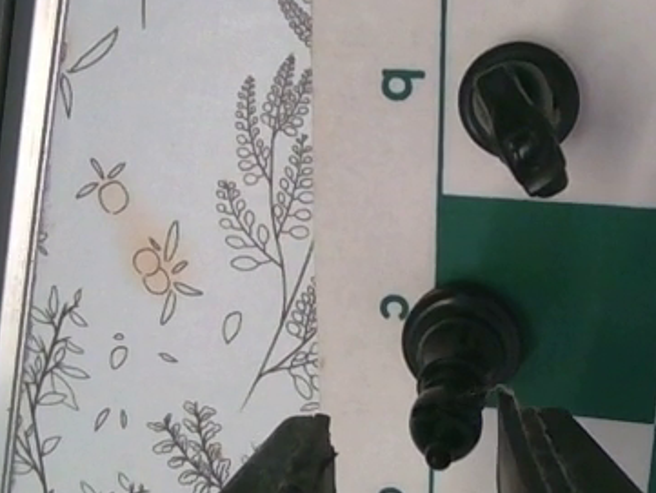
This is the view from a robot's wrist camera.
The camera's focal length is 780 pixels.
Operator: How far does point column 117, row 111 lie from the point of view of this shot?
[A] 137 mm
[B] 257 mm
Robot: A
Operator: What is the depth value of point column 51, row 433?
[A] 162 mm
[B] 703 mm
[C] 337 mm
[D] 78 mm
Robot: A
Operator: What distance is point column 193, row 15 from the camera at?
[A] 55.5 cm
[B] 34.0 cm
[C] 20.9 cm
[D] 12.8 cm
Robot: D
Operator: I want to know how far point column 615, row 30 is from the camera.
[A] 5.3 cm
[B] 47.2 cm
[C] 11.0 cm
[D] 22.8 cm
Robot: C
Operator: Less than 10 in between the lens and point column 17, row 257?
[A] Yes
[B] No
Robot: A
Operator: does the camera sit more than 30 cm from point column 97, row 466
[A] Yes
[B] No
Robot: B
